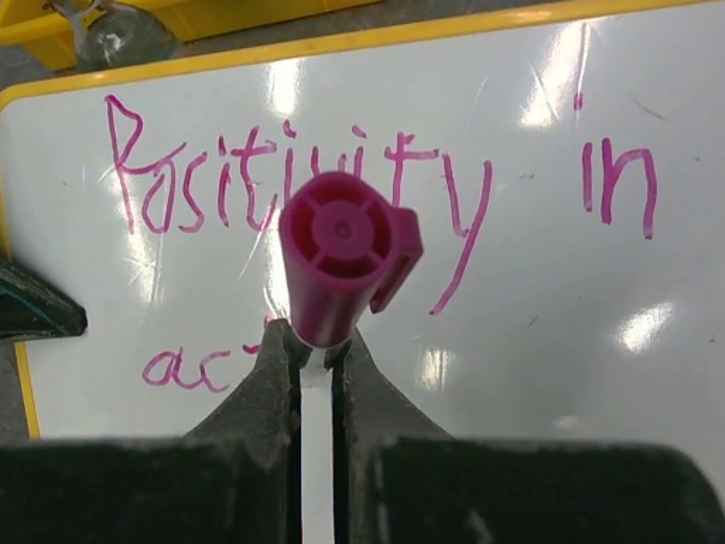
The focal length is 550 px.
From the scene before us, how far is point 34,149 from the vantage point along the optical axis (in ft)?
0.772

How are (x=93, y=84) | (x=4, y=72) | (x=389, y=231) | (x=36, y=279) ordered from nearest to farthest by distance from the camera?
(x=389, y=231) < (x=93, y=84) < (x=36, y=279) < (x=4, y=72)

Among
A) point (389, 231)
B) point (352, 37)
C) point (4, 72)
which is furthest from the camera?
point (4, 72)

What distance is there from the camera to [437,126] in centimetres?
18.7

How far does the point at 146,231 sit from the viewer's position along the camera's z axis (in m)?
0.227

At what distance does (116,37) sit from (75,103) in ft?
0.357

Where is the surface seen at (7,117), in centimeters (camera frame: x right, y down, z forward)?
(-15.9, -6.9, 23.6)

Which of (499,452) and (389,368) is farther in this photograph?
(389,368)

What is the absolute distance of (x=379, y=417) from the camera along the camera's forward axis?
87 mm

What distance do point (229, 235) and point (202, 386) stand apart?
0.220ft

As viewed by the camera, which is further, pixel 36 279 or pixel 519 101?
pixel 36 279

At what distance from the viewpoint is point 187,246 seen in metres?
0.222

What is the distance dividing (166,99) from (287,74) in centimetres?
5.3

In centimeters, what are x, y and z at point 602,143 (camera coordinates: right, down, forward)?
(7.4, -4.0, 17.4)

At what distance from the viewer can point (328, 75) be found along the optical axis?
194 millimetres

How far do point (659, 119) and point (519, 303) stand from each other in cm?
6.9

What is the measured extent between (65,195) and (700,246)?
0.796 feet

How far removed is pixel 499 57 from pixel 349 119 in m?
0.053

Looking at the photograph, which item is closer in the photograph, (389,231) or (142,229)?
(389,231)

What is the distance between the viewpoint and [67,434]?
25.9cm

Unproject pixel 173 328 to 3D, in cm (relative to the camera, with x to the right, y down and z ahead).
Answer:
(-8.1, 2.4, 23.1)

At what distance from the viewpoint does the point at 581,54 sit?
0.171 m

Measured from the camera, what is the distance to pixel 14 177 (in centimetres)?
24.1
